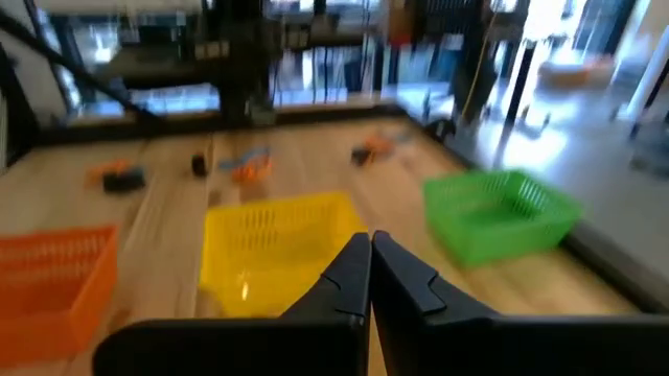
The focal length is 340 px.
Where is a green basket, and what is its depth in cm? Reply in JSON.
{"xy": [500, 217], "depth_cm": 44.4}
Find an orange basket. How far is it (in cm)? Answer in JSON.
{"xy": [56, 264], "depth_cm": 33.2}
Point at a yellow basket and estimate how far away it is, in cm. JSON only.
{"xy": [275, 240], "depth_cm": 38.7}
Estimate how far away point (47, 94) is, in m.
0.661
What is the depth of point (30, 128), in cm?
62.2
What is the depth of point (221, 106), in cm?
66.5
